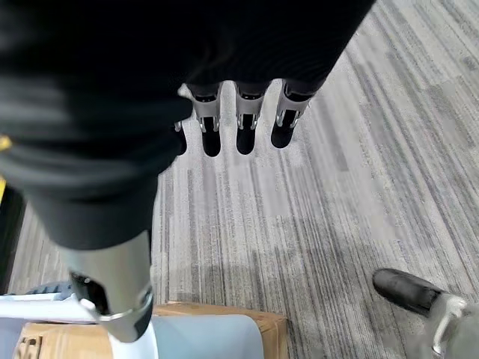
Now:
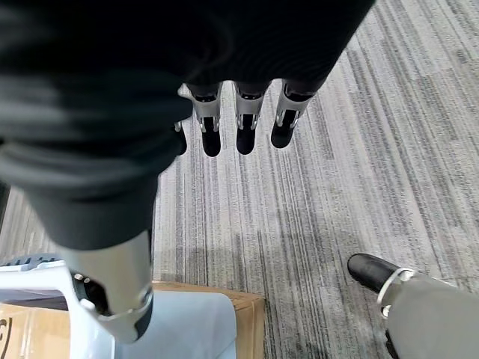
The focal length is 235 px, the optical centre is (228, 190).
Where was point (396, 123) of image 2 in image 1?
[410, 133]
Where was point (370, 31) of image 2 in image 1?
[374, 44]
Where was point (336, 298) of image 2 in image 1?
[363, 316]
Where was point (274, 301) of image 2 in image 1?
[297, 321]
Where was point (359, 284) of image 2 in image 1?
[386, 300]
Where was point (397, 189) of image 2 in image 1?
[417, 199]
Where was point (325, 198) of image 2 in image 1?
[343, 211]
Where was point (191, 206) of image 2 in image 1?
[205, 224]
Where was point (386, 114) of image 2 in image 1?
[399, 124]
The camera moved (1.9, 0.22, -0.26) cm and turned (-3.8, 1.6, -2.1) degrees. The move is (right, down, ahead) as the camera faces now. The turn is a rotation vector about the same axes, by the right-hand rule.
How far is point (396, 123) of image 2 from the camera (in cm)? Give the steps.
Same point in image 1: (410, 133)
Lens distortion: small
With the camera's turn undone = (410, 133) rotated by (3.8, -1.6, 2.1) degrees = (405, 124)
Disparity in x = 405 − 396 = 9 px, too small to triangulate
Depth by eye ≈ 54.9 cm
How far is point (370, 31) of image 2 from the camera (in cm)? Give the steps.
Same point in image 1: (374, 44)
Lens distortion: small
With the camera's turn undone = (374, 44) rotated by (3.8, -1.6, 2.1) degrees = (377, 30)
Disparity in x = 377 − 370 = 7 px, too small to triangulate
Depth by eye ≈ 63.1 cm
